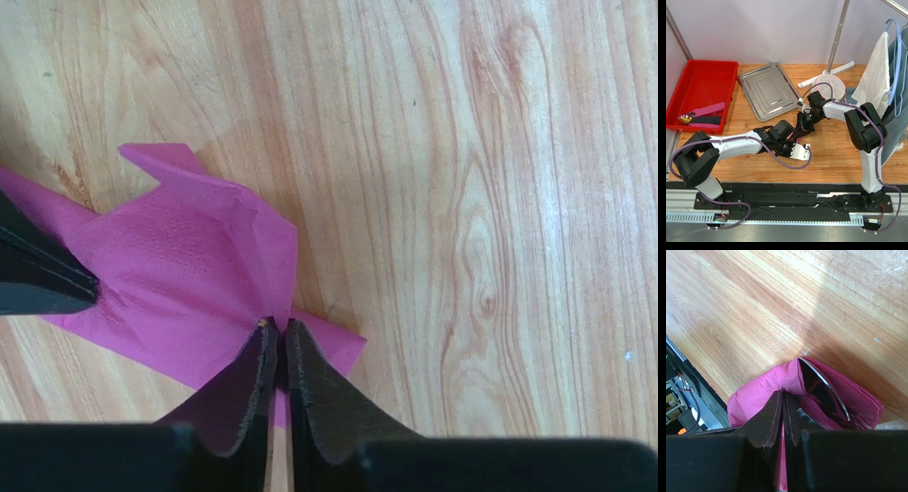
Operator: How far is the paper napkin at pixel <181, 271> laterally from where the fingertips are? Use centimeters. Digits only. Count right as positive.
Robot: -3.3
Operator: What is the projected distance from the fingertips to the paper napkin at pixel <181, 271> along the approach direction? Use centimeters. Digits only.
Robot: 2.5
